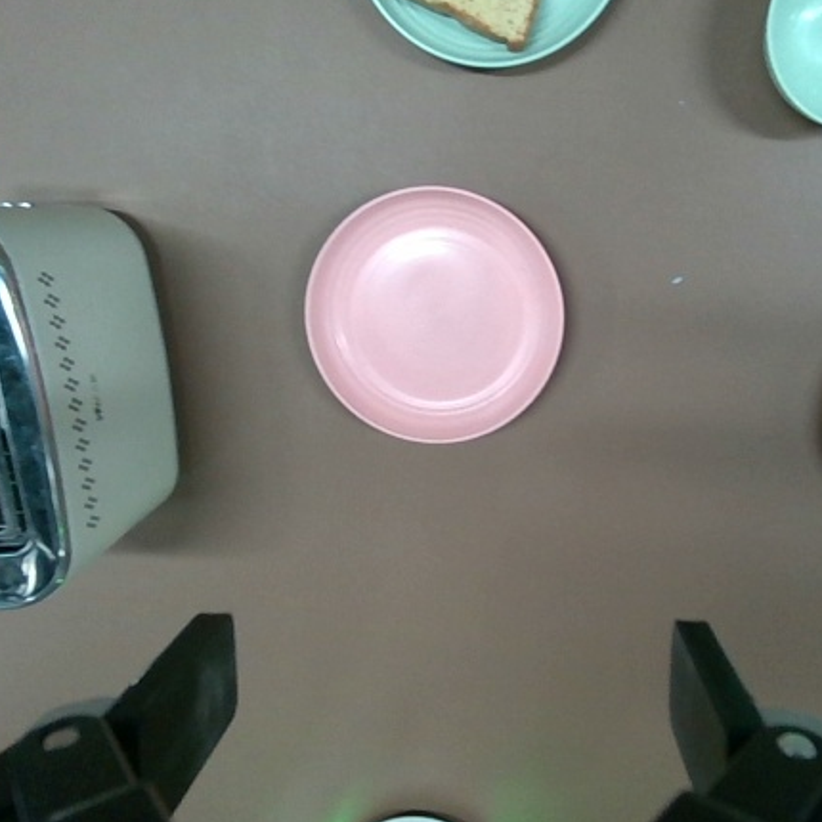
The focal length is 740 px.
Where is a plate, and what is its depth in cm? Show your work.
Pixel: (432, 306)
Opposite edges: (306, 315), (562, 315)
Apparent size = 562 - 306 = 256 px
Actual size: about 20.0 cm
Depth = focal length * actual size / apparent size = 740 * 20.0 / 256 = 57.8 cm
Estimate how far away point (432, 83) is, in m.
0.55
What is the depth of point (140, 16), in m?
0.54
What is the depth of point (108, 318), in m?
0.51
